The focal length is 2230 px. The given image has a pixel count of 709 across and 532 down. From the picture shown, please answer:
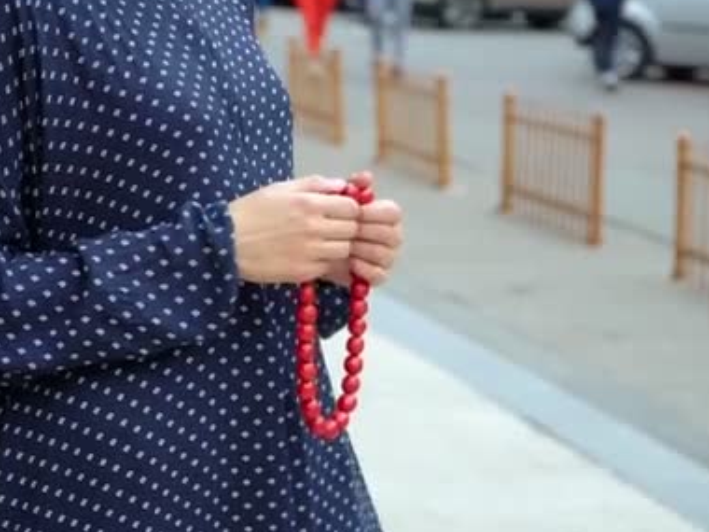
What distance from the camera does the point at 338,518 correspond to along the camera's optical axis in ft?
8.05

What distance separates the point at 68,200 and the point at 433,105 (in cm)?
1131

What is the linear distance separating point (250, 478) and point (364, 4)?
17684mm

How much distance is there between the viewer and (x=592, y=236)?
11120 millimetres

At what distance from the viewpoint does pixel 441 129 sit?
12.9 m

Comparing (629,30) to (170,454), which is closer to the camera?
(170,454)

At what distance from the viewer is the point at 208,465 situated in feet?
7.66

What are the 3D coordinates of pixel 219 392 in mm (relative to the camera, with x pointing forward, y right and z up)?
(2326, -141, -132)

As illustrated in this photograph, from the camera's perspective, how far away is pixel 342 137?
49.3 feet

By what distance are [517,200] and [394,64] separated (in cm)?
739

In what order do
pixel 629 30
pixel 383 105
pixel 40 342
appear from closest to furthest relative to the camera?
pixel 40 342
pixel 383 105
pixel 629 30

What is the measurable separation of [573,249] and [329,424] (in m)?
8.73

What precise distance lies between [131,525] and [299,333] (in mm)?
269

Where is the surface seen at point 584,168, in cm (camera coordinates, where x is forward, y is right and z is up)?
(1215, 126, 53)

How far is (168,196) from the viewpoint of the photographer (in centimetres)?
230

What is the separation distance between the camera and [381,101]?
13999 millimetres

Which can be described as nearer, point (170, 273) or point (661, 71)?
point (170, 273)

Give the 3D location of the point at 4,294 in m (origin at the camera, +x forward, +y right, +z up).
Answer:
(2.20, -0.34, -0.03)

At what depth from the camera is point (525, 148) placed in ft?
41.0

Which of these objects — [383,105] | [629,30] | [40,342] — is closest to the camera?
[40,342]

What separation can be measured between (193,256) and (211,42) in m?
0.26

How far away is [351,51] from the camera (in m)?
23.0

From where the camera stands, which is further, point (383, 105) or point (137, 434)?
point (383, 105)
